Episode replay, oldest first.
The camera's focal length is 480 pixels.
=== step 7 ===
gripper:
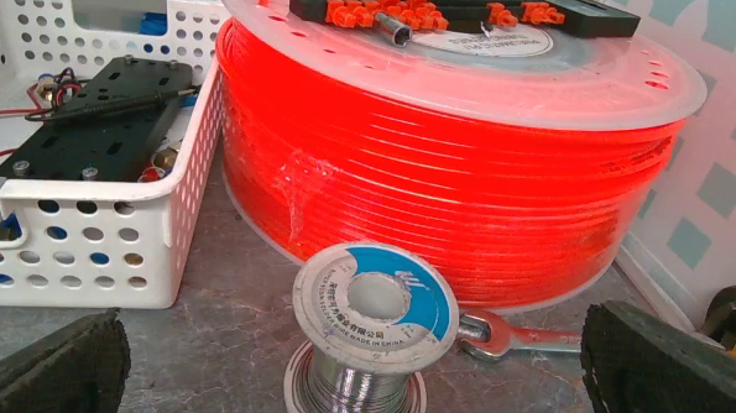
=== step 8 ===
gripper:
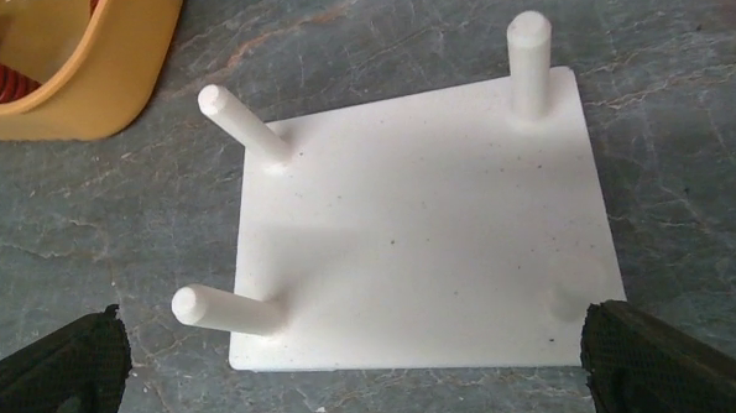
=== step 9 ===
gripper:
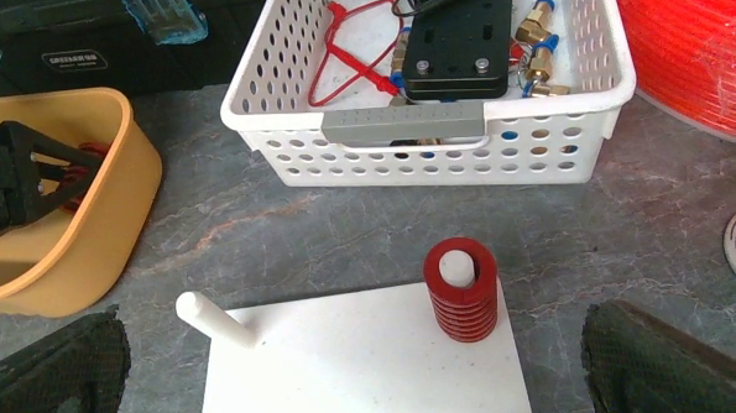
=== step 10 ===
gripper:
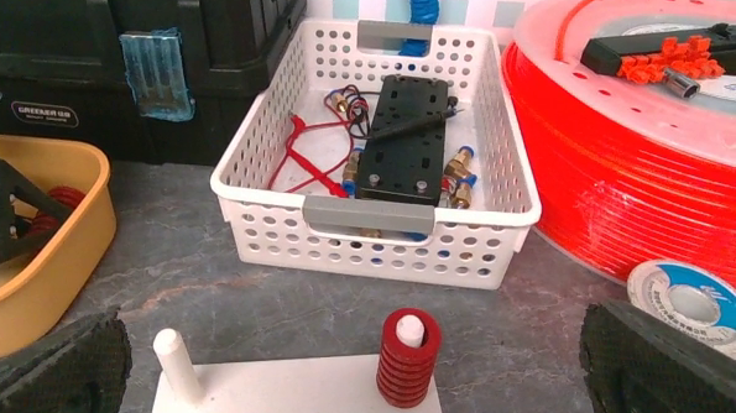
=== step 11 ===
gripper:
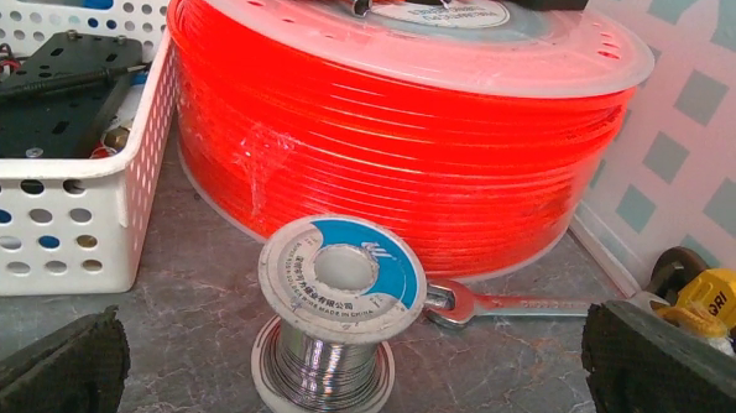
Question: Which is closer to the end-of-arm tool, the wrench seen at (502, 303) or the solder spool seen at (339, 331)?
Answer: the solder spool

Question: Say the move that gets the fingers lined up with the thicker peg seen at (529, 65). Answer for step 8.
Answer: right 6.2 centimetres; up 3.0 centimetres

